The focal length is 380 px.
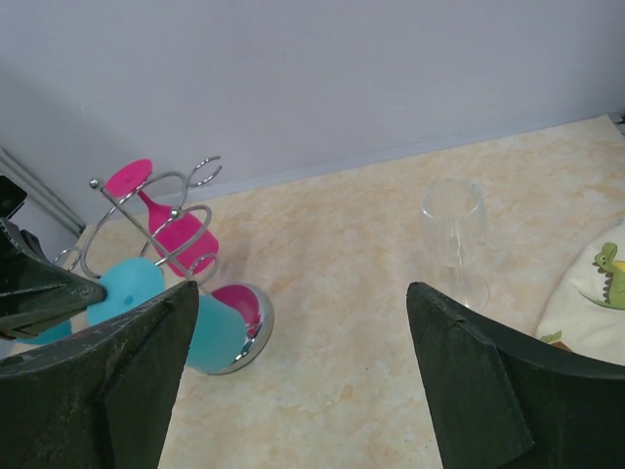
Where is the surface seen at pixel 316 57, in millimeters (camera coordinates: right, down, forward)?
(7, -288, 608)

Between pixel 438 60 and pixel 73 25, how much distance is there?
0.584 m

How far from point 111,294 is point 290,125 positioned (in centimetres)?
47.5

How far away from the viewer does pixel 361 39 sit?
1.903 feet

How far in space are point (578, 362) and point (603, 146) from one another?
0.655m

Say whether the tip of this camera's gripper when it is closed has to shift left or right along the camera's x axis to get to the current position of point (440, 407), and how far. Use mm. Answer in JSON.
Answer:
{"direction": "right", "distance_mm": 42}

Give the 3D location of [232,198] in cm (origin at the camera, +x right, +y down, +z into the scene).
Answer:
(-16.6, -8.1, 80.1)

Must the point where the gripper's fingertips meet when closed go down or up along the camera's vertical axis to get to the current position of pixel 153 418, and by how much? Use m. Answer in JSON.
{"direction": "down", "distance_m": 0.031}

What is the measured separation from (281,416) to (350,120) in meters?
0.495

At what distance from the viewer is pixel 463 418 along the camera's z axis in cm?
9.8

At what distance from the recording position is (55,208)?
2.998 feet

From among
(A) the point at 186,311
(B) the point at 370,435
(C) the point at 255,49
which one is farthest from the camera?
(C) the point at 255,49

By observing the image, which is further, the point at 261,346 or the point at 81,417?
the point at 261,346

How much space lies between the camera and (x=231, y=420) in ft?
1.611

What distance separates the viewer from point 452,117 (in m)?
0.663

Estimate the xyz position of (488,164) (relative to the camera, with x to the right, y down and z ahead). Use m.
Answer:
(0.291, -0.121, 0.628)

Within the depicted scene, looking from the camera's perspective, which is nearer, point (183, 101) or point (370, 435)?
point (370, 435)

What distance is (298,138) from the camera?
2.386 ft

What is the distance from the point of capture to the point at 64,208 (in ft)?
3.065

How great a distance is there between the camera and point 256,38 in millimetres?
595

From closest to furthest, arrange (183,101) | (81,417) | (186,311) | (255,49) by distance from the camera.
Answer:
1. (81,417)
2. (186,311)
3. (255,49)
4. (183,101)

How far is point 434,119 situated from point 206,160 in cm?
44.2

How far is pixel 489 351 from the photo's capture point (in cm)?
8.5

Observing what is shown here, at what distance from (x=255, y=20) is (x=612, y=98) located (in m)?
0.579

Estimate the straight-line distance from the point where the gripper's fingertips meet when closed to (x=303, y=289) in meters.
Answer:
0.445

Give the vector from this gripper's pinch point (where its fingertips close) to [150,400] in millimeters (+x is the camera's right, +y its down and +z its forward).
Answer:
(-41, 25, -44)

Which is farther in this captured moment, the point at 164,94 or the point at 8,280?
the point at 164,94
